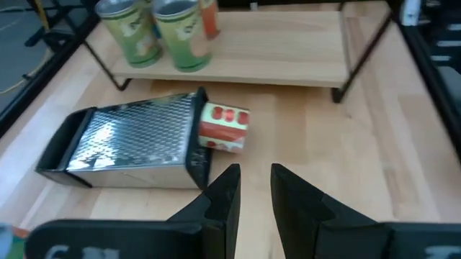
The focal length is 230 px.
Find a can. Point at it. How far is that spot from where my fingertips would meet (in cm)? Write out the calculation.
Where the fingertips would meet: pixel (254, 172), depth ≈ 11.0 cm
Can: pixel (120, 13), depth ≈ 33.2 cm
Forward = object depth − fingertip depth = 33.2 − 11.0 = 22.2 cm
Right of the fingertips ≈ -17.1 cm
Down from the fingertips ≈ -19.0 cm
Straight-line distance = √(forward² + right² + down²) = √(22.2² + (-17.1)² + (-19.0)²) = 33.9 cm
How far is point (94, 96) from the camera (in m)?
0.450
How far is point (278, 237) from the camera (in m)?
0.266
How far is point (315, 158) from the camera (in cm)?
31.9
